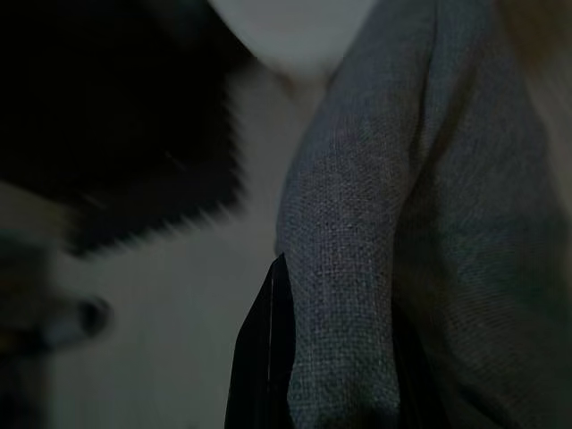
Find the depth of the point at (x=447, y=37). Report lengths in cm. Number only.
12.9
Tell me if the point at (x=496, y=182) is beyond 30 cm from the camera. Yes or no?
no
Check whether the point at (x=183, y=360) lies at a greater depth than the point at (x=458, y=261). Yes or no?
yes
